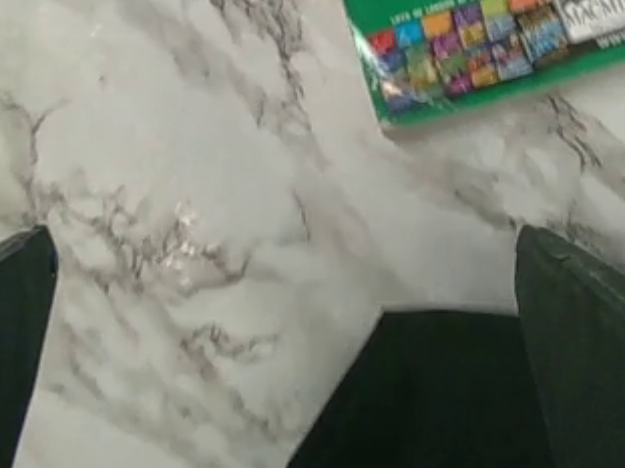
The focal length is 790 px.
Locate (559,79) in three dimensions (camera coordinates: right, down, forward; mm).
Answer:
(70, -44, 220)

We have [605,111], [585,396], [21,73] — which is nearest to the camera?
[585,396]

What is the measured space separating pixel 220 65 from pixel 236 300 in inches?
3.18

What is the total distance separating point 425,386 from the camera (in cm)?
20.4

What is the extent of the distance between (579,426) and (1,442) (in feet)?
0.293

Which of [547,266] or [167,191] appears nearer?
[547,266]

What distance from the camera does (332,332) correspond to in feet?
0.872

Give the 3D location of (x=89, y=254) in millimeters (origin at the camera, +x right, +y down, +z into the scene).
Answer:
(-80, 7, 286)

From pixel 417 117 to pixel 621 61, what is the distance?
0.195ft

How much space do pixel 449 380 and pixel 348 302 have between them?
0.067 metres

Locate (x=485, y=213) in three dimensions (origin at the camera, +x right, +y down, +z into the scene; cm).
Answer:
(5.5, -0.7, 25.0)

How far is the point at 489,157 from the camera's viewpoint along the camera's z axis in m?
0.248

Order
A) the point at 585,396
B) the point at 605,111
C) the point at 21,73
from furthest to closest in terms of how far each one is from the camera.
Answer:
the point at 21,73 > the point at 605,111 > the point at 585,396

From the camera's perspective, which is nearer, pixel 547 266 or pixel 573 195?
pixel 547 266

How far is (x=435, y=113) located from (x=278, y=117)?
60 mm

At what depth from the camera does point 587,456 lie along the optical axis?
0.380ft

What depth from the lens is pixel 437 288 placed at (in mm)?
256

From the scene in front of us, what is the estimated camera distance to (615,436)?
104mm

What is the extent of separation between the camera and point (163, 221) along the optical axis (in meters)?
0.278

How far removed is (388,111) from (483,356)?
7.5cm

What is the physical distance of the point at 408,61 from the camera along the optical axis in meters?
0.228

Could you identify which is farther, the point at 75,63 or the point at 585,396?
the point at 75,63

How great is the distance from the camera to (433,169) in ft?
0.830
